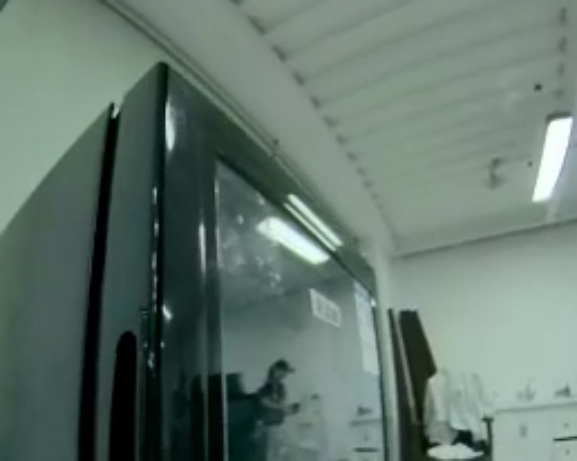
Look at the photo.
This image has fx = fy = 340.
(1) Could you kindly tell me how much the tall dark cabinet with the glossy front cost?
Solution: Sorry, the photo can't show that.
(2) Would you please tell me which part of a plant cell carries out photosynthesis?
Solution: Photosynthesis takes place in the chloroplasts.
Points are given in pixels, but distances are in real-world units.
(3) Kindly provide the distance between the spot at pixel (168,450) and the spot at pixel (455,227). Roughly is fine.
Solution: Around 16 ft
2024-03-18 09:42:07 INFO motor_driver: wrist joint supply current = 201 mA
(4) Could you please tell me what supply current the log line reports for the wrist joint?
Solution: The log reports a wrist joint supply current of 201 mA.
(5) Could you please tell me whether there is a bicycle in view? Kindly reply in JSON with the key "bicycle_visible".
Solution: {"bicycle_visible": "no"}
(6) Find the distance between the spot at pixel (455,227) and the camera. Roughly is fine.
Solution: Around 15 ft
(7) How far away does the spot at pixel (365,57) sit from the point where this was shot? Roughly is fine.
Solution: Around 8 ft
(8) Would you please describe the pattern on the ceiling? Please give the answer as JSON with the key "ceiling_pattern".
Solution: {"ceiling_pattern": "parallel ridges"}
